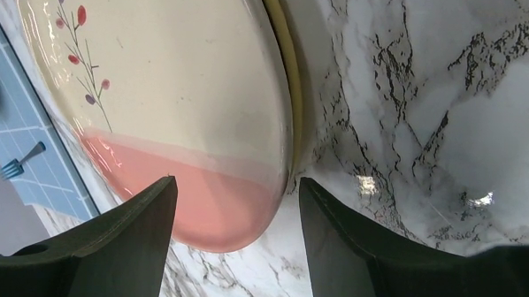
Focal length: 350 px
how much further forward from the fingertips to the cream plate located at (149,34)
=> I'd say 6.4 cm.
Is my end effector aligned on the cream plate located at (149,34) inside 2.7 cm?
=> Nope
